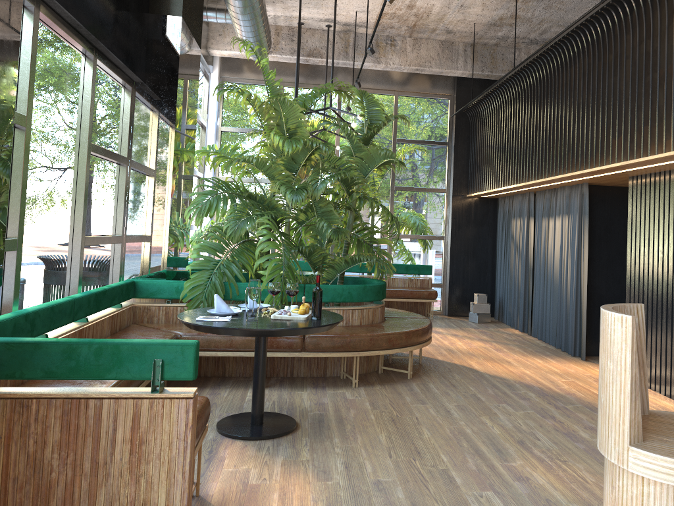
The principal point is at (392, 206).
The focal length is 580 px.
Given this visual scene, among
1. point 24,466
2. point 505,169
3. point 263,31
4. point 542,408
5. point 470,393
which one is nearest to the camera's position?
point 24,466

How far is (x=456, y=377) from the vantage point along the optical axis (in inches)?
219

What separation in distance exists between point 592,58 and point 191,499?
5.12 meters

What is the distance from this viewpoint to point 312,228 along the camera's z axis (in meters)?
5.84

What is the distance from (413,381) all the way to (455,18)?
526cm

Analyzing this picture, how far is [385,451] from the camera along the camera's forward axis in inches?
142

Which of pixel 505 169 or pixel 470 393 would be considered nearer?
pixel 470 393

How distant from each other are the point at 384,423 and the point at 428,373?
1.63 metres

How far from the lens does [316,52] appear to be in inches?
354

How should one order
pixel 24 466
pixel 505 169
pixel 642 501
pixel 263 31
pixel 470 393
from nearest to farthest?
pixel 642 501 < pixel 24 466 < pixel 470 393 < pixel 263 31 < pixel 505 169

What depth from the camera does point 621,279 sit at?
6.99 meters

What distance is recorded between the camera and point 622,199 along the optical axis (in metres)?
7.03

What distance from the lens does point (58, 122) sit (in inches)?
154

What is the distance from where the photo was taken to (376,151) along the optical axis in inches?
237

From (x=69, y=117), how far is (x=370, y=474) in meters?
3.11

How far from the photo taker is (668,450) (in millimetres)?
1798

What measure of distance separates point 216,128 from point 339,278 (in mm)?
4382

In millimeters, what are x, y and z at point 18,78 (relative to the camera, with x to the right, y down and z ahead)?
(-2134, -726, 3332)

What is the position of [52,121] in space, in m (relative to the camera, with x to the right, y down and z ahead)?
(-2.22, -0.55, 3.80)

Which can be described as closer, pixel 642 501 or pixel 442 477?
pixel 642 501

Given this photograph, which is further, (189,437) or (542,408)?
(542,408)

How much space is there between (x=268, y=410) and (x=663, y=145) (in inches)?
145

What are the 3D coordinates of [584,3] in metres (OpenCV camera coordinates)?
(2.50, -2.64, 7.63)
